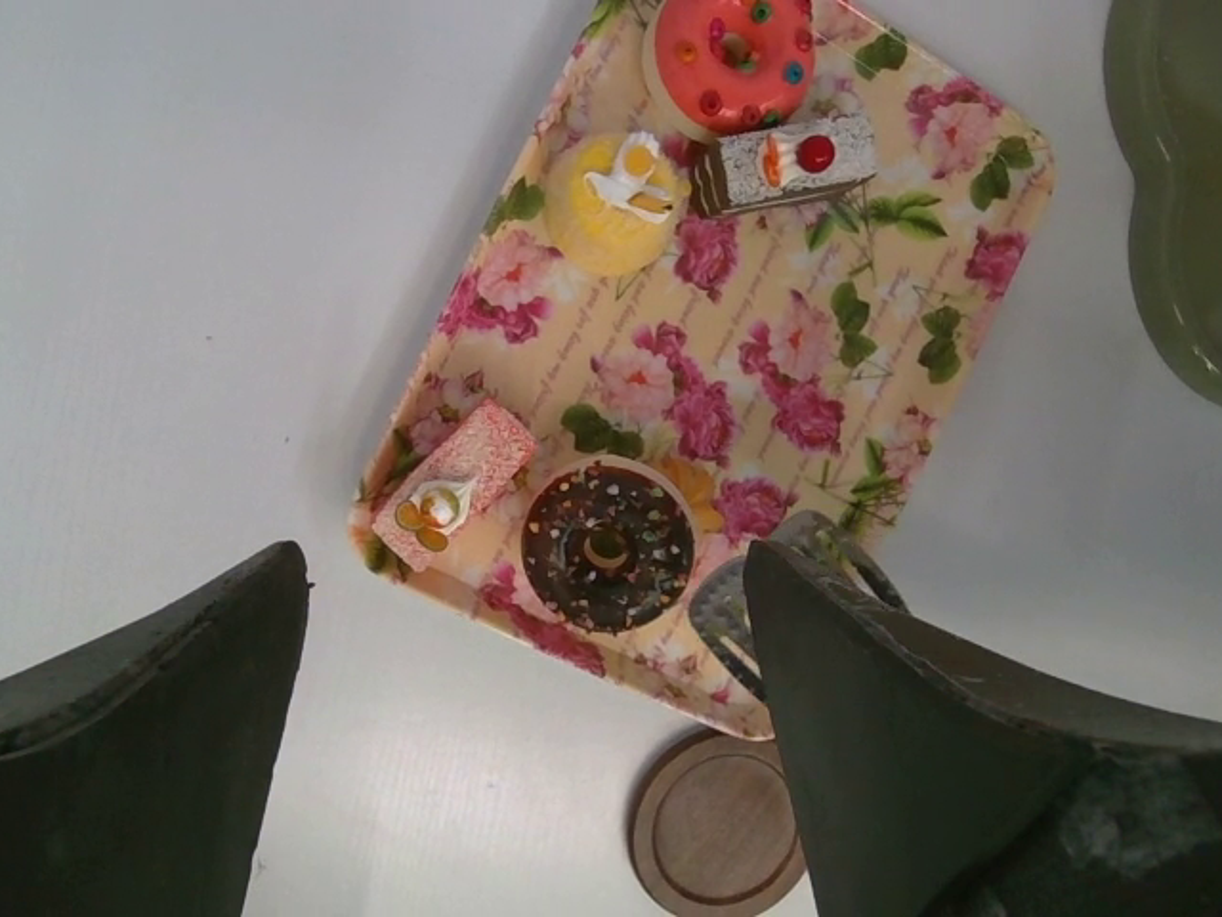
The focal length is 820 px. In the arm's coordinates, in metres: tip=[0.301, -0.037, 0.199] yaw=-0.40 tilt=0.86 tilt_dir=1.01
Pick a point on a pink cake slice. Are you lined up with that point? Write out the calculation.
Pink cake slice: pixel (487, 449)
Going straight down, the gripper lands at: (457, 498)
Gap right in the image ~ 0.012 m
Gap up in the image ~ 0.017 m
Image right, in the arm's axes = (cos(yaw), sin(yaw)) = (cos(-0.40), sin(-0.40)) = (0.921, -0.389)
Image up, in the arm's axes = (-sin(yaw), cos(yaw)) = (0.389, 0.921)
Move = gap right * image right + gap up * image up = 0.012 * (0.921, -0.389) + 0.017 * (0.389, 0.921) = (0.018, 0.011) m
New position = tip + move = (0.301, -0.037) + (0.018, 0.011) = (0.319, -0.026) m
Distance to move = sqrt(0.018**2 + 0.011**2) = 0.021 m
Lined up (within 0.02 m)? 0.021 >= 0.02, so no
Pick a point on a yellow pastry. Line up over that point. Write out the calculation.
Yellow pastry: pixel (617, 190)
Going straight down, the gripper lands at: (457, 498)
Gap right in the image ~ 0.060 m
Gap up in the image ~ 0.112 m
Image right, in the arm's axes = (cos(yaw), sin(yaw)) = (cos(-0.40), sin(-0.40)) = (0.921, -0.389)
Image up, in the arm's axes = (-sin(yaw), cos(yaw)) = (0.389, 0.921)
Move = gap right * image right + gap up * image up = 0.060 * (0.921, -0.389) + 0.112 * (0.389, 0.921) = (0.099, 0.080) m
New position = tip + move = (0.301, -0.037) + (0.099, 0.080) = (0.400, 0.043) m
Distance to move = sqrt(0.099**2 + 0.080**2) = 0.127 m
Lined up before moving (within 0.02 m)? 0.127 >= 0.02, so no
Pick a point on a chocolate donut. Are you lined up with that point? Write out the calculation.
Chocolate donut: pixel (606, 539)
Going straight down, the gripper lands at: (457, 498)
Gap right in the image ~ 0.056 m
Gap up in the image ~ -0.017 m
Image right, in the arm's axes = (cos(yaw), sin(yaw)) = (cos(-0.40), sin(-0.40)) = (0.921, -0.389)
Image up, in the arm's axes = (-sin(yaw), cos(yaw)) = (0.389, 0.921)
Move = gap right * image right + gap up * image up = 0.056 * (0.921, -0.389) + (-0.017) * (0.389, 0.921) = (0.045, -0.037) m
New position = tip + move = (0.301, -0.037) + (0.045, -0.037) = (0.346, -0.074) m
Distance to move = sqrt(0.045**2 + (-0.037)**2) = 0.058 m
Lined up (within 0.02 m)? 0.058 >= 0.02, so no
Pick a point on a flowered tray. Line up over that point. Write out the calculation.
Flowered tray: pixel (753, 367)
Going straight down, the gripper lands at: (457, 498)
Gap right in the image ~ 0.130 m
Gap up in the image ~ 0.050 m
Image right, in the arm's axes = (cos(yaw), sin(yaw)) = (cos(-0.40), sin(-0.40)) = (0.921, -0.389)
Image up, in the arm's axes = (-sin(yaw), cos(yaw)) = (0.389, 0.921)
Move = gap right * image right + gap up * image up = 0.130 * (0.921, -0.389) + 0.050 * (0.389, 0.921) = (0.139, -0.005) m
New position = tip + move = (0.301, -0.037) + (0.139, -0.005) = (0.440, -0.042) m
Distance to move = sqrt(0.139**2 + (-0.005)**2) = 0.139 m
Lined up before moving (within 0.02 m)? 0.139 >= 0.02, so no
